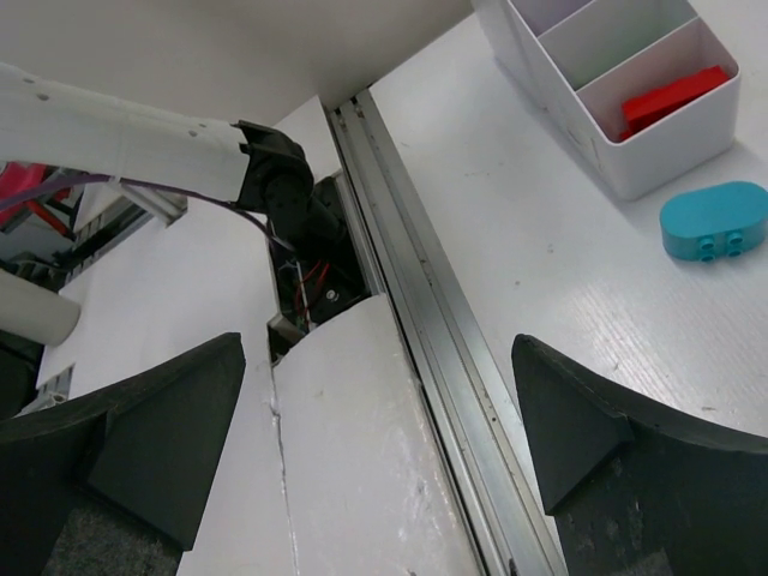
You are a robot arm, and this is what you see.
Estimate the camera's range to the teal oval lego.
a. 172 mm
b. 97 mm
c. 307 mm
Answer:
c.
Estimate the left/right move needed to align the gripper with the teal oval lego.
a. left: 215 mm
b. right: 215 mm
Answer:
b.
